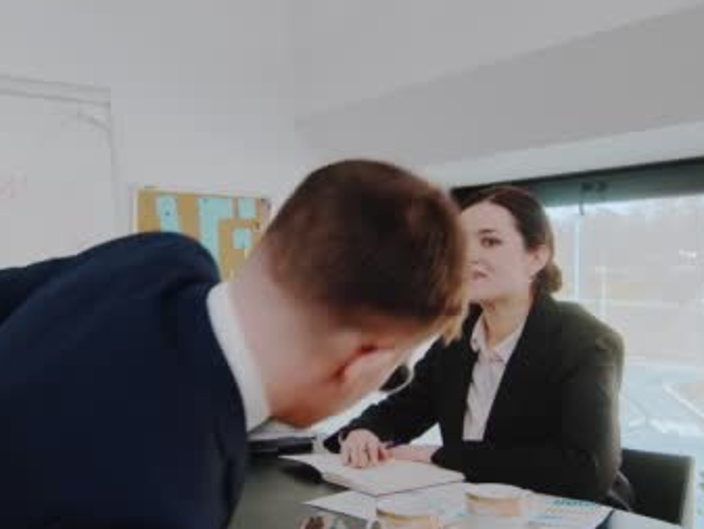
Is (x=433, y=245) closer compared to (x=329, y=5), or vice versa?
(x=433, y=245)

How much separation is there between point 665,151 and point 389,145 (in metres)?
1.05

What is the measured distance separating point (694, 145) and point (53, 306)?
2.46m

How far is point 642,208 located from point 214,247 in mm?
1745

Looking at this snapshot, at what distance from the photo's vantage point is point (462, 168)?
3334 mm

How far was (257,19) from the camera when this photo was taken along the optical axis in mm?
3670

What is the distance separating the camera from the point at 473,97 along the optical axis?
9.35 feet

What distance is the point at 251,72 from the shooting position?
3.66 meters

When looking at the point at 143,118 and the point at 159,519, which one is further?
the point at 143,118

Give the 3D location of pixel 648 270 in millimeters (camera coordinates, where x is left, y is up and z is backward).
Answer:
(-1146, -25, -3231)

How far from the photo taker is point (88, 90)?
289 cm

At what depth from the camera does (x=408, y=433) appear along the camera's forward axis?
86.2 inches

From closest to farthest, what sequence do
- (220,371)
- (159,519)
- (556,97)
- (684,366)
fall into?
(159,519), (220,371), (556,97), (684,366)

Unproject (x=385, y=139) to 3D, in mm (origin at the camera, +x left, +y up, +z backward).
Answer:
(-134, 528, -3360)

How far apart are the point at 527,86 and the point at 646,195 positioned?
2.64ft

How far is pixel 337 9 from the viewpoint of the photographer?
344cm

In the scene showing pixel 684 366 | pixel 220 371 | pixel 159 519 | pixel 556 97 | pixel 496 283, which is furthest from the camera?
pixel 684 366

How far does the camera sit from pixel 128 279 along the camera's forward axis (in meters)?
0.77

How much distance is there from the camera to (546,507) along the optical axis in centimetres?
148

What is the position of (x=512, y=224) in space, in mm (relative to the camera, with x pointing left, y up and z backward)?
(-409, 102, -2094)

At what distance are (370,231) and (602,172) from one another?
8.96 feet

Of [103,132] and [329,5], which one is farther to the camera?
[329,5]

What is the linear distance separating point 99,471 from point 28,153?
2.40 m
